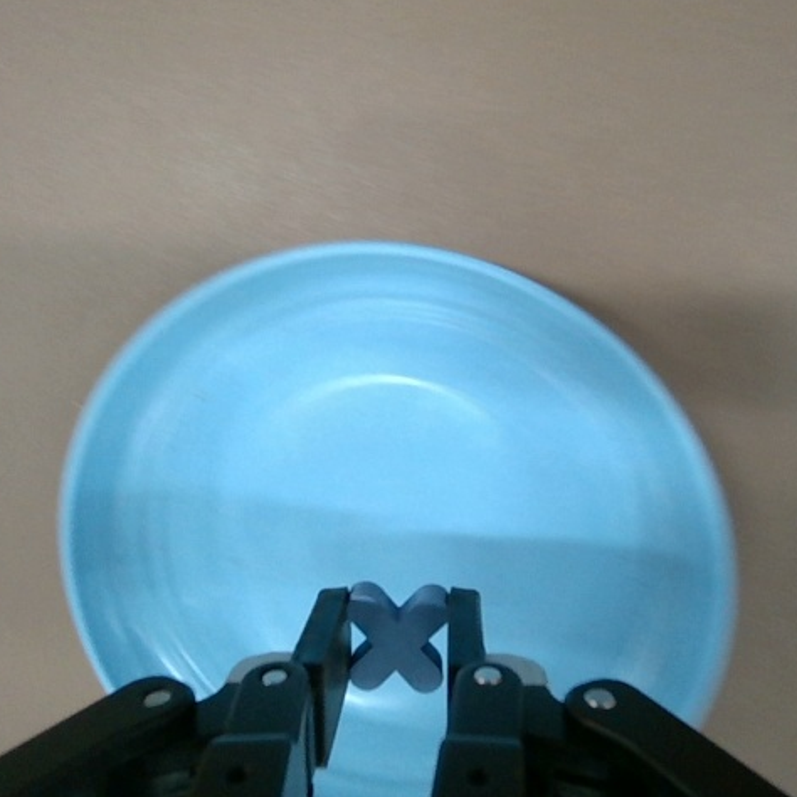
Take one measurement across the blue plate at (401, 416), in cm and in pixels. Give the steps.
Actual size ≈ 18.5 cm
Edge pixels: (70, 457), (718, 492)
Size in pixels = √((718 - 70)² + (492 - 457)²) = 649 px
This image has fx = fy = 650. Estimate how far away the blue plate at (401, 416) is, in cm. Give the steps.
Depth = focal length · actual size / size in pixels = 650 · 18.5 / 649 = 18.5 cm
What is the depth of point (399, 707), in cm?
22.2
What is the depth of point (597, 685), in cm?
11.2
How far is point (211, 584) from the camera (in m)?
0.221
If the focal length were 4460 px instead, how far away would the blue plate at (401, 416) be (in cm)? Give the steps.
Depth = focal length · actual size / size in pixels = 4460 · 18.5 / 649 = 127.1 cm
